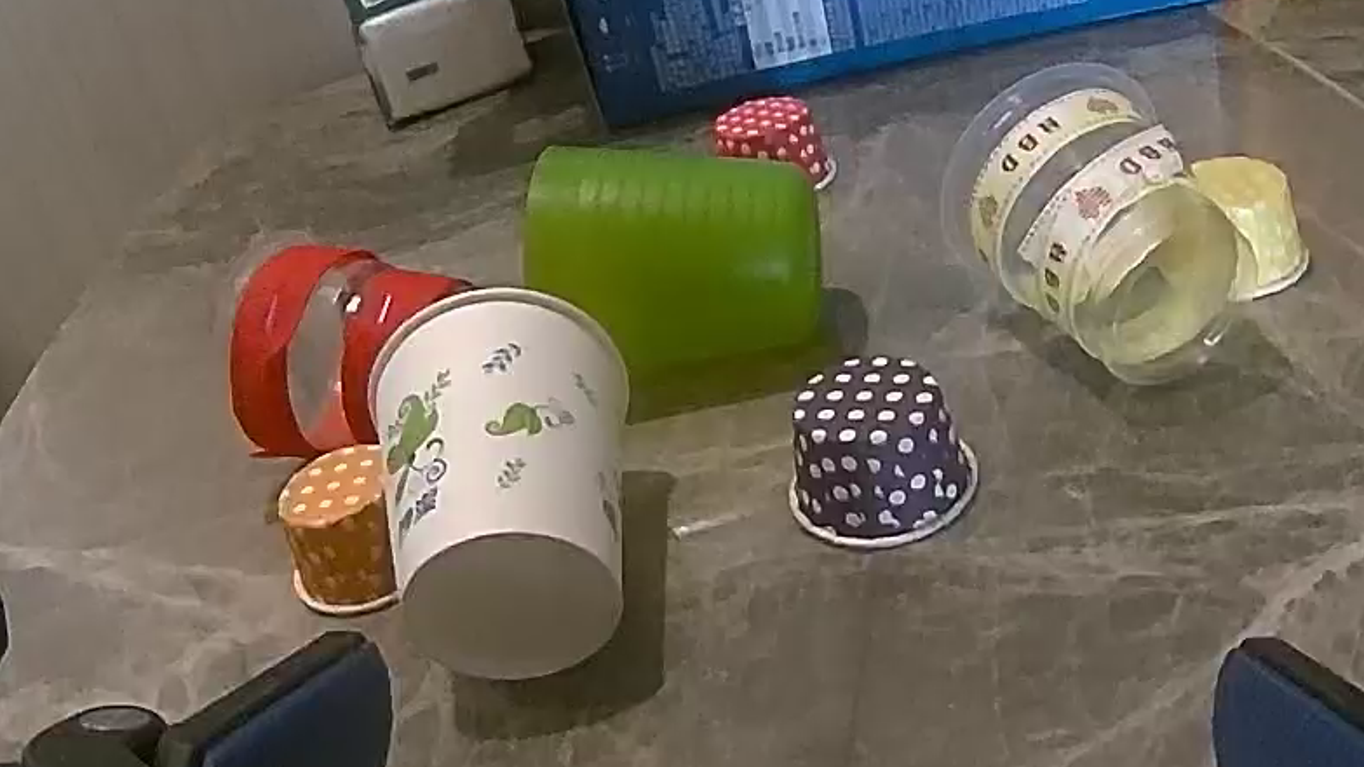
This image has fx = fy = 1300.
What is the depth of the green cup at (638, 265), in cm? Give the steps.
True span ≈ 8.8 cm
Opposite edges: (525, 265), (819, 265)
Span in the image = 819 − 525 = 294 px
Distance = focal length × true span / span in the image = 1300 × 8.8 / 294 = 38.9 cm
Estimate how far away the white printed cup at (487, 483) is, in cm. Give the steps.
True span ≈ 5.5 cm
Opposite edges: (389, 483), (619, 483)
Span in the image = 619 − 389 = 230 px
Distance = focal length × true span / span in the image = 1300 × 5.5 / 230 = 31.1 cm
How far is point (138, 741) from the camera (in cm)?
8.8
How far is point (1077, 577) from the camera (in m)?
0.30
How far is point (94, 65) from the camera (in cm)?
77.3
